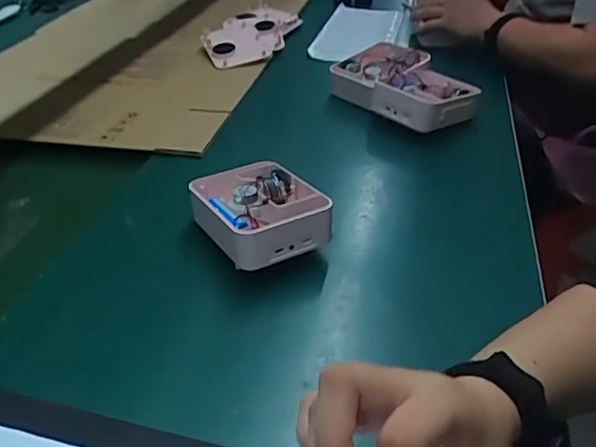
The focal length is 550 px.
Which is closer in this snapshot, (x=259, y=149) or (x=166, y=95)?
(x=259, y=149)

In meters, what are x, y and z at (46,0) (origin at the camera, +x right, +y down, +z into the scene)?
(-0.579, -0.514, 1.254)

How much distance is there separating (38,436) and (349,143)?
0.517 metres

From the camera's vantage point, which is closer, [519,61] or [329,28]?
[519,61]

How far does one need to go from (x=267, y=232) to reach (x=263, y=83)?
17.16 inches

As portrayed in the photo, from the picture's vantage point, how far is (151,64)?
88.5 centimetres

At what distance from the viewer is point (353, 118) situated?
0.759 metres

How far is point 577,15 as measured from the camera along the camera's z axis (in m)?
0.740

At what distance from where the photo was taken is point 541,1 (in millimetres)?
838

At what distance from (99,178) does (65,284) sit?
222 mm

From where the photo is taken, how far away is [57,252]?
513 millimetres

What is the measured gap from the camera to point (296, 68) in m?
0.895

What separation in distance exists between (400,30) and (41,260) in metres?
0.784

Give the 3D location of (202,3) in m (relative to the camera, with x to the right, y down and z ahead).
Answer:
(-0.210, -0.484, 1.206)

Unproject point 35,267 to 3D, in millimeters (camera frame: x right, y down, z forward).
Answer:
(-242, 41, 498)

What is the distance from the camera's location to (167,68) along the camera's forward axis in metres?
0.883

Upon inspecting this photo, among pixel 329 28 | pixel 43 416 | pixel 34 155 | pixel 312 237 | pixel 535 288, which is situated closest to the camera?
pixel 43 416

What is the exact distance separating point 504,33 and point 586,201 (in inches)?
12.37

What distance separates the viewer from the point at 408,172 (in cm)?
70.8

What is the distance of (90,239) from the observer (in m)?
0.528

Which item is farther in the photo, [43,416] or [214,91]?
[214,91]

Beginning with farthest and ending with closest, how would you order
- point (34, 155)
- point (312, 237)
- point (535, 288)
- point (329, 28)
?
point (329, 28) > point (535, 288) > point (34, 155) > point (312, 237)

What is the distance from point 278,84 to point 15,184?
0.397m
